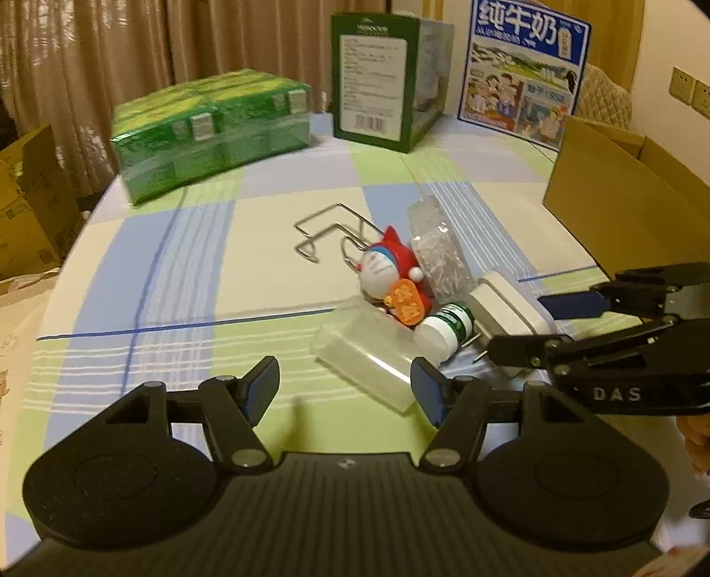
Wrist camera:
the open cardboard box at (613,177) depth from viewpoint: 24.7 cm
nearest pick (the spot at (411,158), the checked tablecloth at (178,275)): the checked tablecloth at (178,275)
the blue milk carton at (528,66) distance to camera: 44.0 cm
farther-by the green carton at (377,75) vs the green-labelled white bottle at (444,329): 17.8 cm
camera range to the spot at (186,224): 32.7 cm
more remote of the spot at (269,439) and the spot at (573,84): the spot at (573,84)
